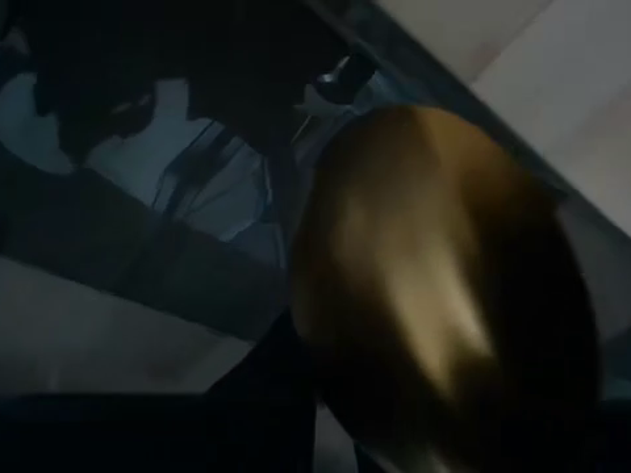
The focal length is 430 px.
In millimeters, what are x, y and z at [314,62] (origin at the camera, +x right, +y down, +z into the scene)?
(0, -50, 124)

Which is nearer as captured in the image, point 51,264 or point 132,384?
point 51,264

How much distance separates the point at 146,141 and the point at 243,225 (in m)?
0.044

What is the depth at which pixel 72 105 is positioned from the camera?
0.115 meters

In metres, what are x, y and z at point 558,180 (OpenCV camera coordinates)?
(0.096, -0.022, 0.173)

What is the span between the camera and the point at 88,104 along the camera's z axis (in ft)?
0.381

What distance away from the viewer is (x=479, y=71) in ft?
0.456

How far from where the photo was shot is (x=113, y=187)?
0.133 metres

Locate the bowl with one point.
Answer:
(435, 237)

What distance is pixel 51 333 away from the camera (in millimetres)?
162

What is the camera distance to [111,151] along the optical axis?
0.125 meters

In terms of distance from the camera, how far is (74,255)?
14.4 cm

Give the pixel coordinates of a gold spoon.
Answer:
(447, 289)

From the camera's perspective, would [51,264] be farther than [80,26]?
Yes

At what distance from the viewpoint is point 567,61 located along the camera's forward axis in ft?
0.471

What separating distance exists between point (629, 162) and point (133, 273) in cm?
19.9

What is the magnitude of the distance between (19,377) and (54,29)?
14.3 centimetres

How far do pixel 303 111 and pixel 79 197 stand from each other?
0.076 metres

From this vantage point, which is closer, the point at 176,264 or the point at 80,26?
the point at 80,26
